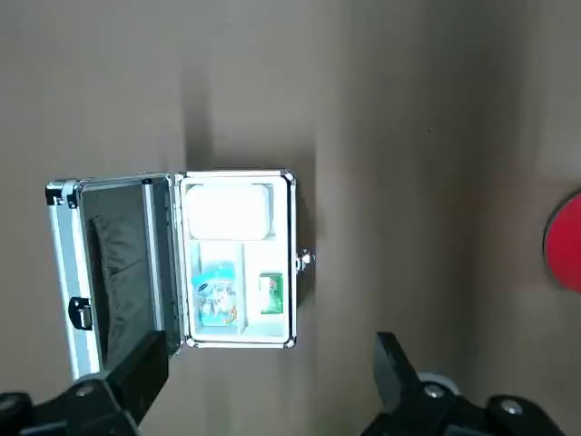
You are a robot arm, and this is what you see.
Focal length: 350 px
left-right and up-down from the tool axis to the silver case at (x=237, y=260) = 78 mm to the left, 50 mm down.
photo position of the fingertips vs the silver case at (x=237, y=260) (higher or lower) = Lower.
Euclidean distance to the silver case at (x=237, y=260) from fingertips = 370 mm.
